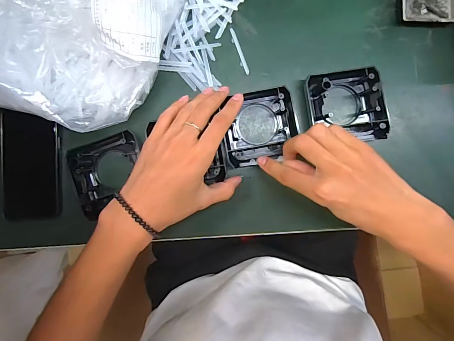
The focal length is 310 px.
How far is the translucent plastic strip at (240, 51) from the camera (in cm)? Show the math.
Edge pixels: (230, 26), (247, 75)
Actual size ≈ 6.8 cm
Size in the image = √((247 - 230)² + (75 - 26)²) = 52 px
Depth = focal length · actual size / size in the image = 310 · 6.8 / 52 = 40.5 cm
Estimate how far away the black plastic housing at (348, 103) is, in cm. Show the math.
Edge pixels: (307, 103), (385, 103)
Actual size ≈ 9.6 cm
Size in the image = 385 - 307 = 78 px
Depth = focal length · actual size / size in the image = 310 · 9.6 / 78 = 38.2 cm
